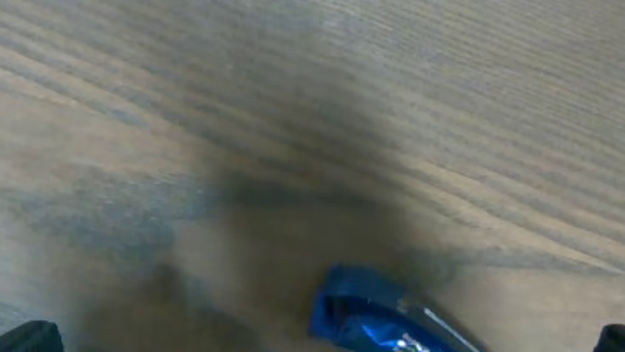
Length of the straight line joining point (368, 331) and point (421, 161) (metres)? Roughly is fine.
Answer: 0.07 metres
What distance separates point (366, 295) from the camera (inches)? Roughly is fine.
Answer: 7 inches
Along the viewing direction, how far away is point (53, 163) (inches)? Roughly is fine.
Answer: 8 inches
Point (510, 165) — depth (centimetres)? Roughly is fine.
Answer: 23 centimetres
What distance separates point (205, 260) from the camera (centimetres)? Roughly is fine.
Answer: 20 centimetres
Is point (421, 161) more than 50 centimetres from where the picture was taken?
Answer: no
